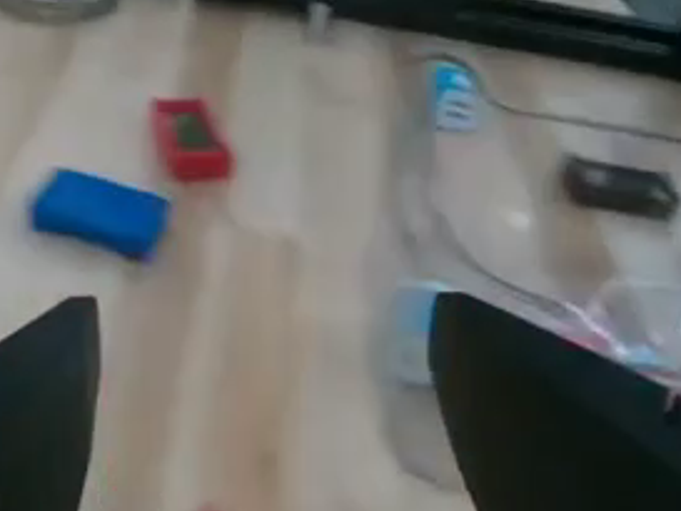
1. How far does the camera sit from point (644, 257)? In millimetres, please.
488 millimetres
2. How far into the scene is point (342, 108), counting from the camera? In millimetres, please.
546 millimetres
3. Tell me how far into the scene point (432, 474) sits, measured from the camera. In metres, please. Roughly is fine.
0.33 metres
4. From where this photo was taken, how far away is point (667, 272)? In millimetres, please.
482 millimetres
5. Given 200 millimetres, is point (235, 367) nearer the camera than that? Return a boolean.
false
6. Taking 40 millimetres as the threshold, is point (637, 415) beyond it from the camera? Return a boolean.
true
